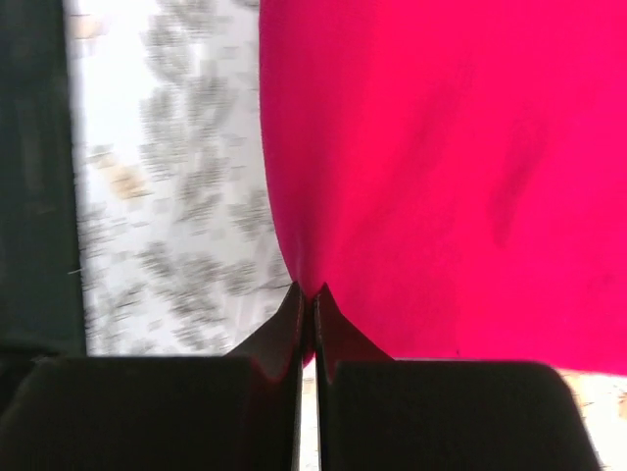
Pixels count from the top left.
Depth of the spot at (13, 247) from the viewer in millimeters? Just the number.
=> 178
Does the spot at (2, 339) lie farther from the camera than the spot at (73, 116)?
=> yes
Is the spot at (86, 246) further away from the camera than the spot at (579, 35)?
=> yes
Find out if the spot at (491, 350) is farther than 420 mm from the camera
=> no
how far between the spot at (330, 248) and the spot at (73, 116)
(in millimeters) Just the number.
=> 122
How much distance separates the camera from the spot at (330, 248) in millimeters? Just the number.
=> 166
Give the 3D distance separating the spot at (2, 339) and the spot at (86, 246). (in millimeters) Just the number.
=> 72
